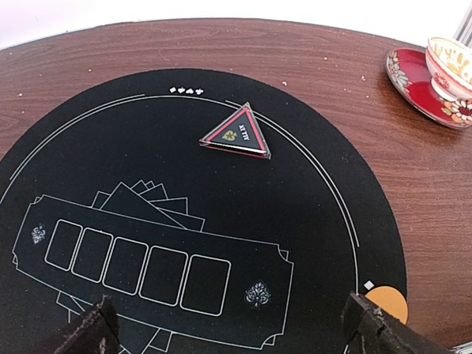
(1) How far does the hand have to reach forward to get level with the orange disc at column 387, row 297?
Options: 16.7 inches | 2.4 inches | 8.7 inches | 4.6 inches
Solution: 2.4 inches
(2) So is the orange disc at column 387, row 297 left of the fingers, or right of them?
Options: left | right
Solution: right
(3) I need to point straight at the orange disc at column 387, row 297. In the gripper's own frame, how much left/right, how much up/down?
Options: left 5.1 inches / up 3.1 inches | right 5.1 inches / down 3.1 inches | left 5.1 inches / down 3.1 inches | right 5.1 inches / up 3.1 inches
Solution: right 5.1 inches / down 3.1 inches
